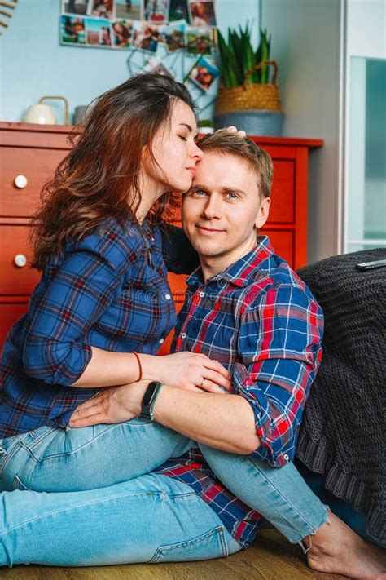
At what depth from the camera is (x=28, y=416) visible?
1.33 m

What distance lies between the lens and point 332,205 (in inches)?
102

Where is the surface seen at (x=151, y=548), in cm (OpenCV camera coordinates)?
(-7, 44, 129)

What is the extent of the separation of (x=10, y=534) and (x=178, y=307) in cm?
130

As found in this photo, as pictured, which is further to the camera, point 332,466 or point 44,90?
point 44,90

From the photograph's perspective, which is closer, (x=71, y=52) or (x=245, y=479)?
(x=245, y=479)

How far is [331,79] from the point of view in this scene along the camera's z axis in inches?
101

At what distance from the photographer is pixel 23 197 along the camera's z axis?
2.38 meters

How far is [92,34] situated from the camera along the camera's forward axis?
2945 mm

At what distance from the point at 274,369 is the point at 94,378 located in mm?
300

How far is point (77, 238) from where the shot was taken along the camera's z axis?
124 centimetres

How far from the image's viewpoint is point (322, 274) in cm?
141

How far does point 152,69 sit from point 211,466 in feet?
6.86

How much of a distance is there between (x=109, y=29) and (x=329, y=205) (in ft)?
3.75

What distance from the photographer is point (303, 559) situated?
53.3 inches

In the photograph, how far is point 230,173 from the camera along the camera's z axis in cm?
142

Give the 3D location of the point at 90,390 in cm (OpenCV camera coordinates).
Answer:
(-18, 18, 135)

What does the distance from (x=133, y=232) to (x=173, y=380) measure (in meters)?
0.26

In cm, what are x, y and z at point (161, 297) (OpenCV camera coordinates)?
(-6, 1, 137)

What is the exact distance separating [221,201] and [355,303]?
328 mm
